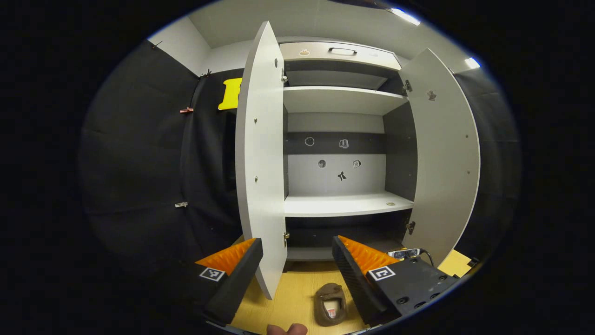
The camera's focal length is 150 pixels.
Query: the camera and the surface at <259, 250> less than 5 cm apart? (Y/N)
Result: N
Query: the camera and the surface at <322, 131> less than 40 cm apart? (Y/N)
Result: N
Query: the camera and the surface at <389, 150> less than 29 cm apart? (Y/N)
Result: N
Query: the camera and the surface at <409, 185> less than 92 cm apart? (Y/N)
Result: Y
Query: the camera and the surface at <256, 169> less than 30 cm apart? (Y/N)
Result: Y
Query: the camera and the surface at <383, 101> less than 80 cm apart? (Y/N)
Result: Y
